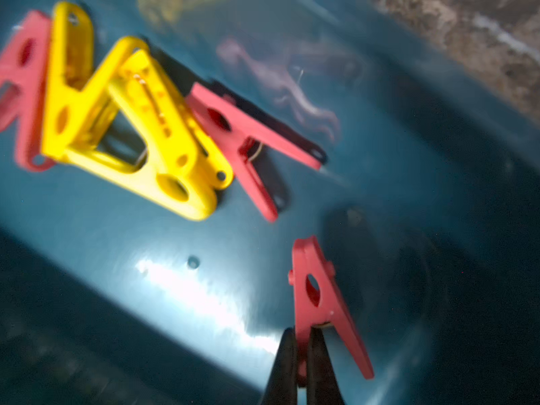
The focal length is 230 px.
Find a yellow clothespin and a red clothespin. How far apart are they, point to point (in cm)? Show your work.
Yellow clothespin: at (185, 167), depth ≈ 8.1 cm
Red clothespin: at (233, 128), depth ≈ 8.9 cm
Difference across the image ≈ 2.1 cm
Depth difference = 8.9 - 8.1 = 0.8 cm
Total distance = sqrt(difference across the image^2 + depth difference^2) = sqrt(2.1^2 + 0.8^2) = 2.2 cm
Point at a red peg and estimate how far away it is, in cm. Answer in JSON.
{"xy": [320, 307], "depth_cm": 8.3}
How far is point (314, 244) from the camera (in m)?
0.084
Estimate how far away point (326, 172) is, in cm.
10.1
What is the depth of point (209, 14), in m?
0.097
